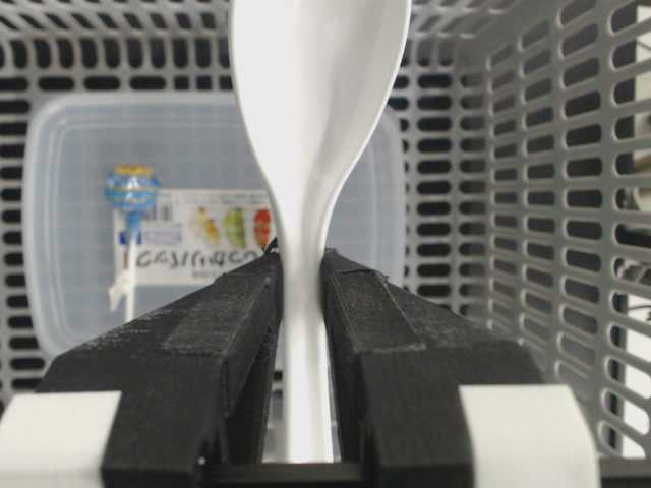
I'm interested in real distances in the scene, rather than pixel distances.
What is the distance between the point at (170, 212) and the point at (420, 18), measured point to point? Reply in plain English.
The distance from the point at (170, 212) to the point at (420, 18) is 189 mm.
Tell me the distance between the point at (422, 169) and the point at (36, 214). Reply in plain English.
Between the point at (422, 169) and the point at (36, 214), the distance is 247 mm.
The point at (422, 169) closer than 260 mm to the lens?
No
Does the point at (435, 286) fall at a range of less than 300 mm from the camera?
No
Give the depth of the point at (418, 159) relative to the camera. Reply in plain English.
The camera sees the point at (418, 159) at a depth of 438 mm.
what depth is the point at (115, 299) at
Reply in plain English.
From the lens, the point at (115, 299) is about 347 mm away.
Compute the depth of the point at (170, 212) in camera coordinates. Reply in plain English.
Along the camera's viewing axis, the point at (170, 212) is 356 mm out.
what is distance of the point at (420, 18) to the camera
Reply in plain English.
The estimated depth of the point at (420, 18) from the camera is 390 mm.
